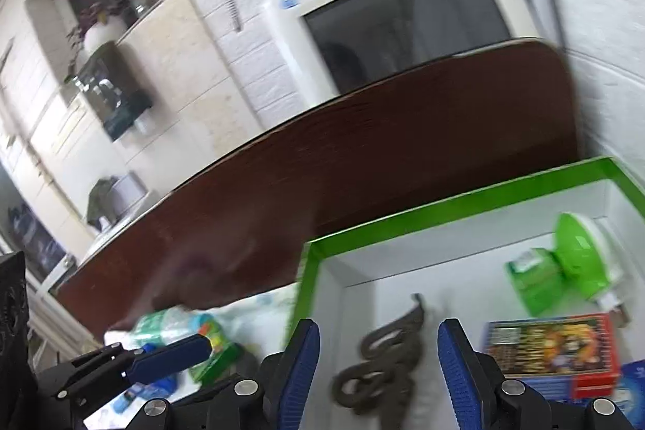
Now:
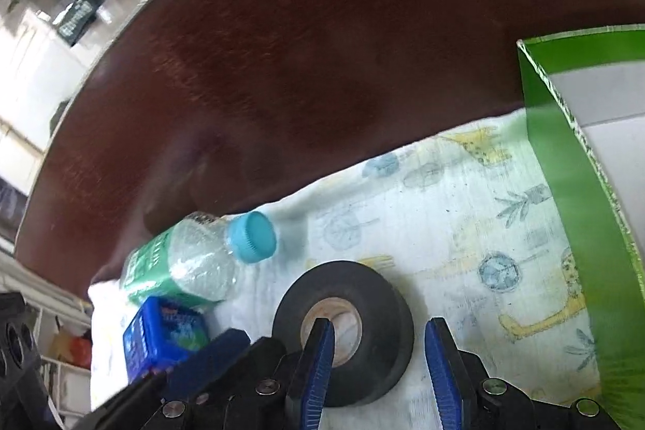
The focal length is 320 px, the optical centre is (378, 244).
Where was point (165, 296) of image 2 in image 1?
[155, 344]
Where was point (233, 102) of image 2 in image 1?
[195, 258]
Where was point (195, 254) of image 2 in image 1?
[177, 327]
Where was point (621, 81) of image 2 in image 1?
[387, 252]
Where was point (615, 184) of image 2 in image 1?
[376, 318]
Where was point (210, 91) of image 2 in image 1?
[185, 251]
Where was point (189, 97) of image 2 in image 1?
[176, 251]
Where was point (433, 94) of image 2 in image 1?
[282, 265]
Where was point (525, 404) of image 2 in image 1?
on the gripper
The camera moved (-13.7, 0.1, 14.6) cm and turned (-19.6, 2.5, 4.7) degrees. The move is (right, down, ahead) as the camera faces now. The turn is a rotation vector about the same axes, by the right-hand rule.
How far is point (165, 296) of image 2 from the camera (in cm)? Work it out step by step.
In image 1: (155, 344)
Lens distortion: too large to triangulate
Estimated depth ≈ 17.8 cm
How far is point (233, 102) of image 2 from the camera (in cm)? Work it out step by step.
In image 1: (195, 258)
Lens distortion: too large to triangulate
Estimated depth ≈ 13.4 cm
